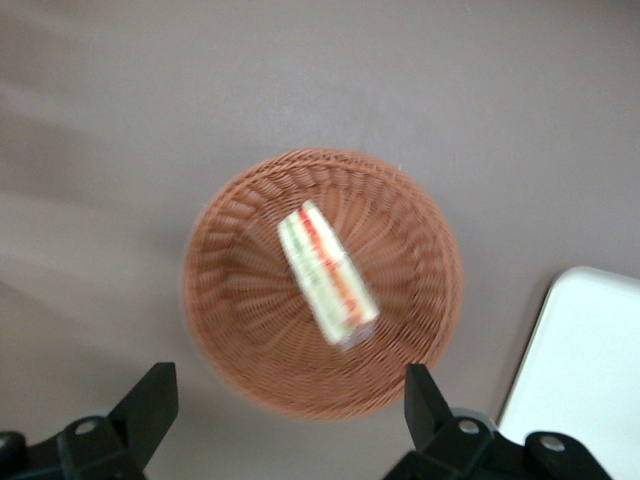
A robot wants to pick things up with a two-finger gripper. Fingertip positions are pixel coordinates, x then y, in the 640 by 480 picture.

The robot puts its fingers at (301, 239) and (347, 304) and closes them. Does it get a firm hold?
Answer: No

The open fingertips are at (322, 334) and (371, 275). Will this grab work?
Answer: Yes

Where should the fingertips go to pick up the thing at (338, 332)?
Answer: [[291, 294], [358, 250]]

